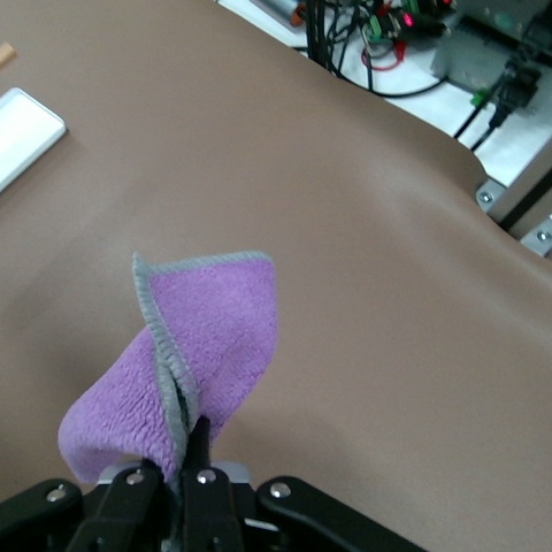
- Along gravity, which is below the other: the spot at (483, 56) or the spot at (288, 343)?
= spot at (288, 343)
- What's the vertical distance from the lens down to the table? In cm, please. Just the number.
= 40.1
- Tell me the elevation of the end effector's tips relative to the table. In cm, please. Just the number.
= 23.0
